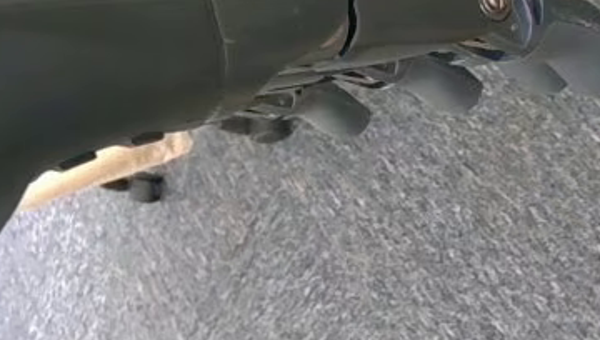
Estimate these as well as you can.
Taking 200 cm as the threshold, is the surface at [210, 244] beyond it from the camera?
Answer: no
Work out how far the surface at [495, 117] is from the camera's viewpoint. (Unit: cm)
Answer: About 79.5 cm from the camera.
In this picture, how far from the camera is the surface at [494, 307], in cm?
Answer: Close to 77.4 cm.
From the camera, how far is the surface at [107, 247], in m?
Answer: The surface at [107, 247] sits about 1.514 m away.
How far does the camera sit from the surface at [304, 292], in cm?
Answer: The depth is 103.4 cm.
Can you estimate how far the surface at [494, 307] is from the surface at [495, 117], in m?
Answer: 0.214 m or so.
